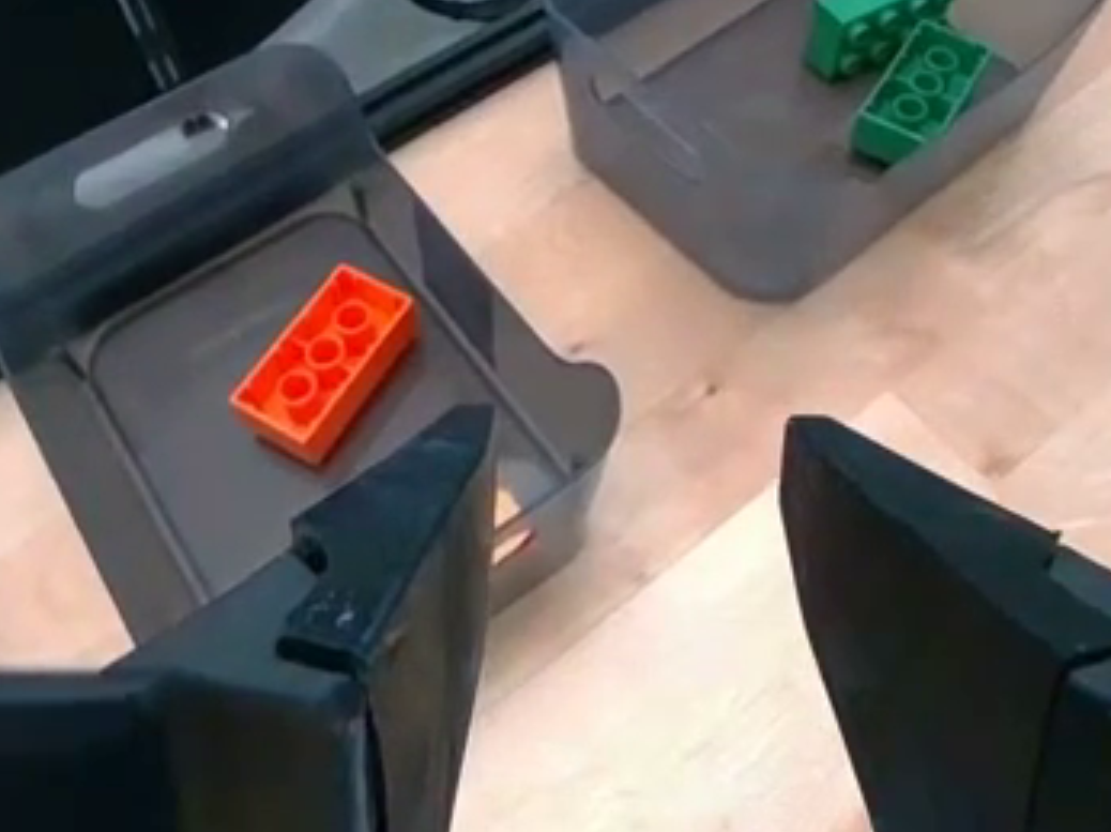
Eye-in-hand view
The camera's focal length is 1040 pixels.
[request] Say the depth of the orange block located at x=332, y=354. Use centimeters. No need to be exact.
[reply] 37
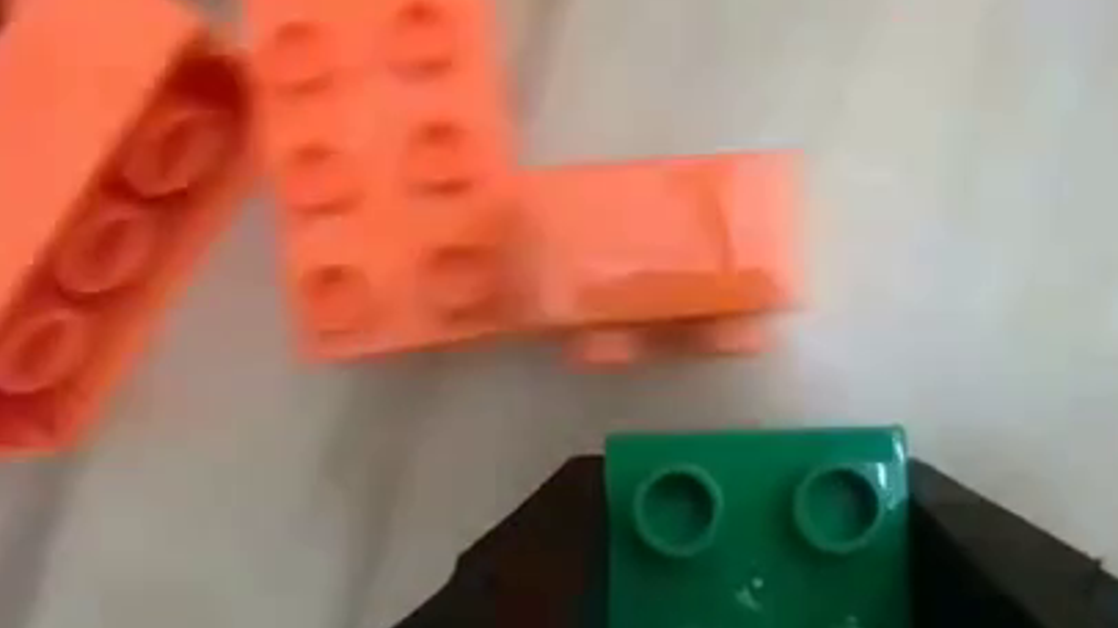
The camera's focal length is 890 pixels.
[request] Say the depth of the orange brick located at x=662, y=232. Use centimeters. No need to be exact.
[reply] 10
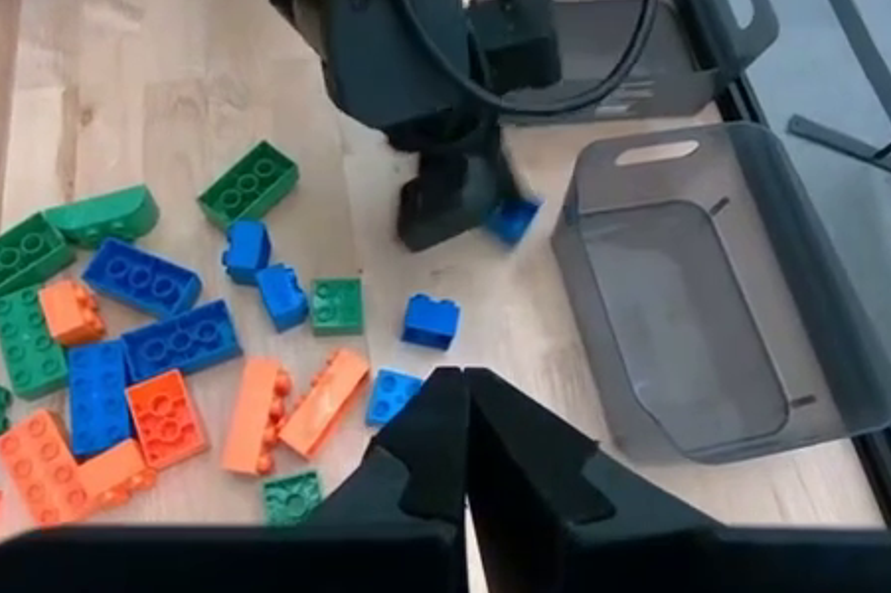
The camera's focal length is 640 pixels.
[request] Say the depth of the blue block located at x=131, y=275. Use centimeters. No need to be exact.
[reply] 39
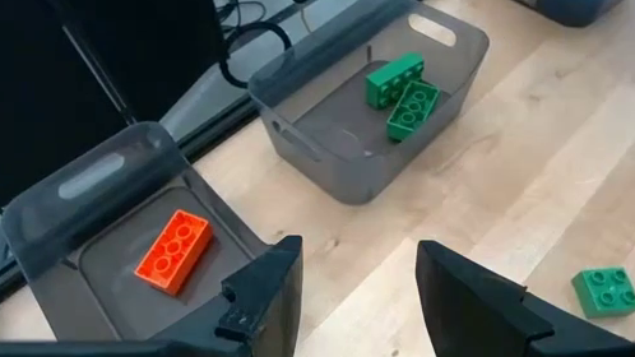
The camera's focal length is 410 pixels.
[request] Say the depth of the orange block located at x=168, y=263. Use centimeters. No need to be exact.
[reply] 33
